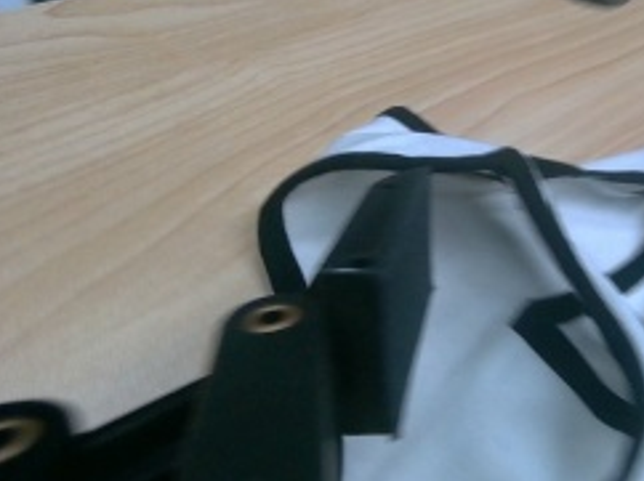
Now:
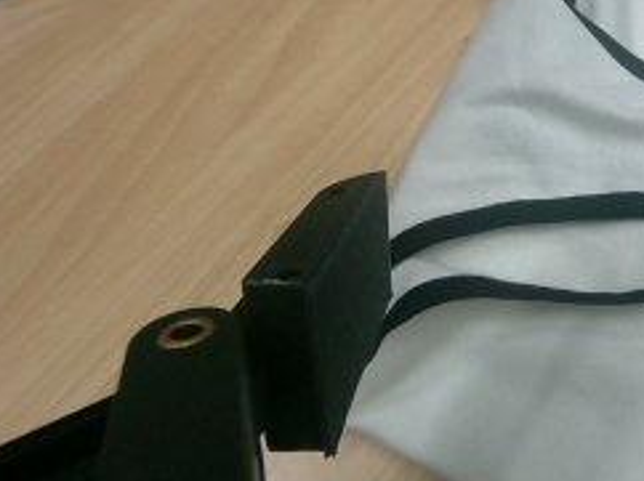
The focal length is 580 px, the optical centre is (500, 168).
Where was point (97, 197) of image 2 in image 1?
[45, 282]
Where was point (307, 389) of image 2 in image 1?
on the gripper
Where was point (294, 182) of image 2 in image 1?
hidden
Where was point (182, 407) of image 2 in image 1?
on the gripper
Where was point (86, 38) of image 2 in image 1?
[121, 79]
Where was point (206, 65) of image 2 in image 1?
[244, 159]
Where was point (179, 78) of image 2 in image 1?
[208, 164]
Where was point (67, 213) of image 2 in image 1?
out of view
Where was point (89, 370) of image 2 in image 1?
out of view
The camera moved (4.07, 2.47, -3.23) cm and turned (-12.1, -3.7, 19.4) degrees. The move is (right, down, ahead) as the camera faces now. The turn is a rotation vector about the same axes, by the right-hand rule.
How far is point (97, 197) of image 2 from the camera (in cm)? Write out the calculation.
In image 1: (45, 282)
Lens distortion: small
Corrected for the turn = (45, 282) rotated by (12.1, 3.7, -19.4) degrees = (157, 284)
Shift in y = 284 - 197 = 87 px
Pixels from centre = 284 - 168 = 116 px
Depth = (focal length * move down - pixels from centre * move ahead) / shift = (580 * 2.47 - 116 * (-3.23)) / 87 = (1432.6 - (-374.68)) / 87 = 1807.28 / 87 = 20.8 cm
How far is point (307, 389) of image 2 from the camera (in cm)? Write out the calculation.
In image 1: it moves with the camera, so can't triangulate
Depth ≈ 6.9 cm
